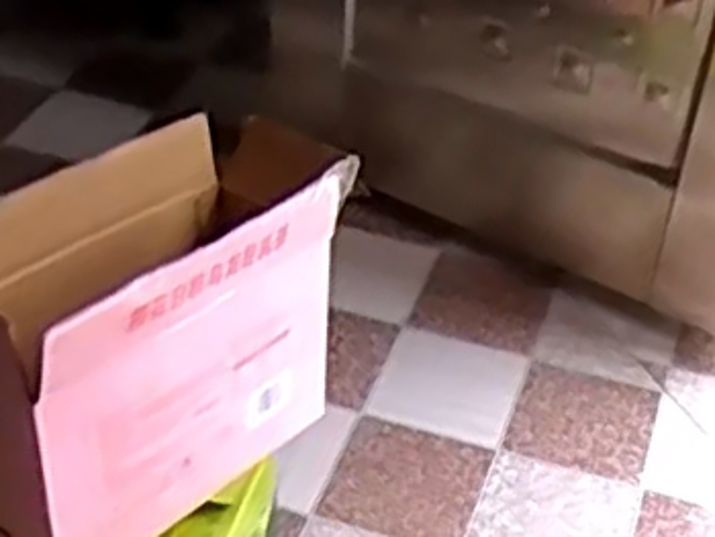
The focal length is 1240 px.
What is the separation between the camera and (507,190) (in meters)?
1.42

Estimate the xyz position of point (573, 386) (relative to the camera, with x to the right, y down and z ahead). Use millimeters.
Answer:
(215, 118, 1228)

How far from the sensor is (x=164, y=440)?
0.86 metres

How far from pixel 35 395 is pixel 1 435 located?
84 millimetres

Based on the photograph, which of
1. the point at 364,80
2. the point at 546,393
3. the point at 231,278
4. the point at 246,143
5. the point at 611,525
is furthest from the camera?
the point at 364,80

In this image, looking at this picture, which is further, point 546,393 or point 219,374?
point 546,393

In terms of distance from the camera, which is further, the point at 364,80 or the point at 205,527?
the point at 364,80

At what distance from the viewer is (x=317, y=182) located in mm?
883

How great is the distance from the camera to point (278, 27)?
1392 mm

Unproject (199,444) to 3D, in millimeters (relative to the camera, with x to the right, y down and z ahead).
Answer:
(-114, 127, 897)

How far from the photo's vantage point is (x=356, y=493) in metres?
1.12

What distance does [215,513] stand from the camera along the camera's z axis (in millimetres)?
935

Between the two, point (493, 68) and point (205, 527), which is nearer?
point (205, 527)

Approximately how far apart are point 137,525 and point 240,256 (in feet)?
0.69

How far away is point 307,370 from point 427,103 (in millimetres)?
473

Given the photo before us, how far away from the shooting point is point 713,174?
1.17 m

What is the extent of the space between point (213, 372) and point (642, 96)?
0.53 metres

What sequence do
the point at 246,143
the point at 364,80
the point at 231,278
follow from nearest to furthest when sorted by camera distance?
the point at 231,278 < the point at 246,143 < the point at 364,80

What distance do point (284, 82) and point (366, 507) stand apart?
531mm

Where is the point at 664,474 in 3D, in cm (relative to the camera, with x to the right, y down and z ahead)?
(28.9, 19.4, 114.4)

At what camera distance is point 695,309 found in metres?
1.26

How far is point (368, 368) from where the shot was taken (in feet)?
4.07

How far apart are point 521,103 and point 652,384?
1.029 ft
